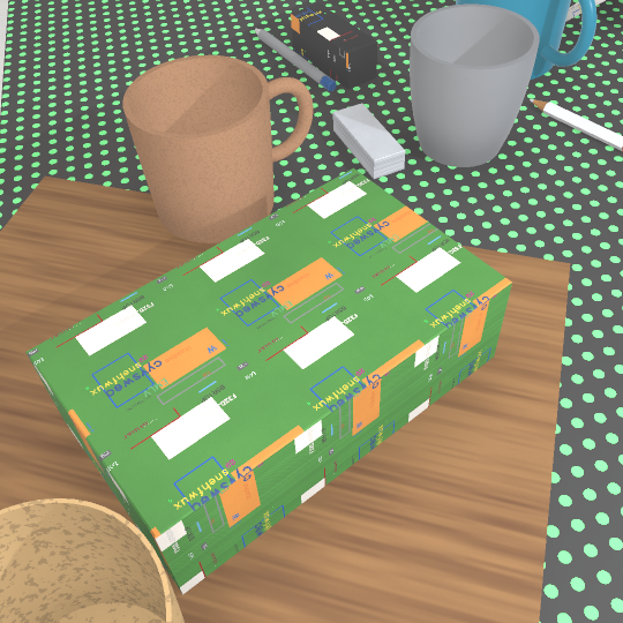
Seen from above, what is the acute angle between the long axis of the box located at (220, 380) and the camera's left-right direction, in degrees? 39 deg
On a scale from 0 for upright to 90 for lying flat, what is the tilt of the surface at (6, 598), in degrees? 4 deg
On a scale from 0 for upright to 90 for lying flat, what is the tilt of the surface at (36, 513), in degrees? 1 deg
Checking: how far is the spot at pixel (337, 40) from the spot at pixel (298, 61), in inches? 1.8 inches
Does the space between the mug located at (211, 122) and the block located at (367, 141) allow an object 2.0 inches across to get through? no
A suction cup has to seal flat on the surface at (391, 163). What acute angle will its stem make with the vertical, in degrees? 90 deg
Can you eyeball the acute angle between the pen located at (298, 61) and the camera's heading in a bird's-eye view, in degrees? 32 deg
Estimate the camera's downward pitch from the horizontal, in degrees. 50 deg
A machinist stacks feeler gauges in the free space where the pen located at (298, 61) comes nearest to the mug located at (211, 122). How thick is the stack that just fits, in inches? 3.8 inches
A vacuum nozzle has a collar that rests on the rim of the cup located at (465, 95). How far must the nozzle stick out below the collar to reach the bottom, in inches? 3.3 inches
